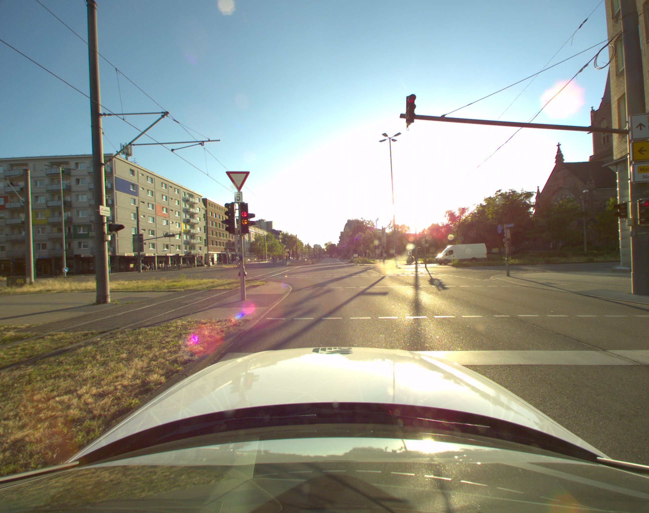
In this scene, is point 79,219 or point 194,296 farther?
point 79,219

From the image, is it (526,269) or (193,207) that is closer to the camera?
(526,269)

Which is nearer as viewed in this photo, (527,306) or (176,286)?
(527,306)

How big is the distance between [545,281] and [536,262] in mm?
17569

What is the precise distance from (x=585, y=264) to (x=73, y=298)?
3840 cm

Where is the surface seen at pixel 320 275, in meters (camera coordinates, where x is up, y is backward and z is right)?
(-1.63, -19.55, -0.71)

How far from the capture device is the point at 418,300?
8004 millimetres

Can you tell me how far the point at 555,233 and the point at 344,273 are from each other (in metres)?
43.3

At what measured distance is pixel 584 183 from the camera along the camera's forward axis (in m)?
61.9

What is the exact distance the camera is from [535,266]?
23.8 meters

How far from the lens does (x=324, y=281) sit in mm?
14894

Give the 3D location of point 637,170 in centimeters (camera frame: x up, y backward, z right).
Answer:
(278, -808, 1025)

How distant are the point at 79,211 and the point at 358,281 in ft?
182

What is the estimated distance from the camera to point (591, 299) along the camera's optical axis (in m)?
8.00

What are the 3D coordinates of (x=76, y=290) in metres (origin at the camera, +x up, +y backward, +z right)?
(-1.81, -12.70, -13.23)

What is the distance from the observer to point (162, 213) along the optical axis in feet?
181

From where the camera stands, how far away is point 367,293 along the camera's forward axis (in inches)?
386

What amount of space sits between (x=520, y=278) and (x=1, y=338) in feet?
67.5

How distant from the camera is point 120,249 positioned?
145 ft

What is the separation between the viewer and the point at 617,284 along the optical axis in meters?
10.0

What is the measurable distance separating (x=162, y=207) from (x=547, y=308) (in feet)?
219

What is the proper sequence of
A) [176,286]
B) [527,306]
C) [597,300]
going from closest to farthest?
1. [527,306]
2. [597,300]
3. [176,286]

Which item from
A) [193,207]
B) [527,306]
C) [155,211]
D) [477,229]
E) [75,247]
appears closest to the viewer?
[527,306]
